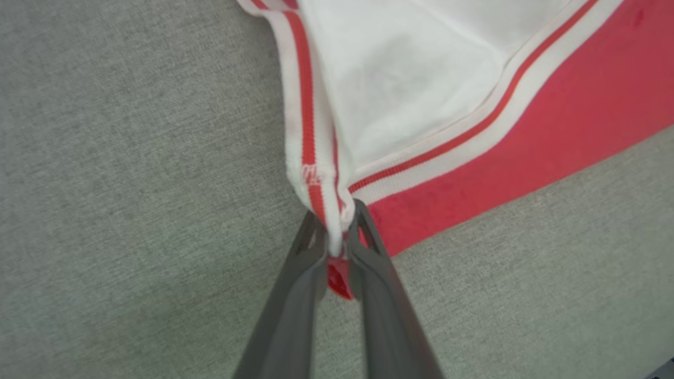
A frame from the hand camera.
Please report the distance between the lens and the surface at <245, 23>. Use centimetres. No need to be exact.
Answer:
11 centimetres
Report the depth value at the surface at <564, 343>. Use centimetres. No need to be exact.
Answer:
15 centimetres
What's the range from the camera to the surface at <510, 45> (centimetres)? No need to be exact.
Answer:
13 centimetres
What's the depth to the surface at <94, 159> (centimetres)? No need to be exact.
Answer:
10 centimetres
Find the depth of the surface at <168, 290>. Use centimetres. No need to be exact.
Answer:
11 centimetres
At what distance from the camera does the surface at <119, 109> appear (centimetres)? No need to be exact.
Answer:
11 centimetres
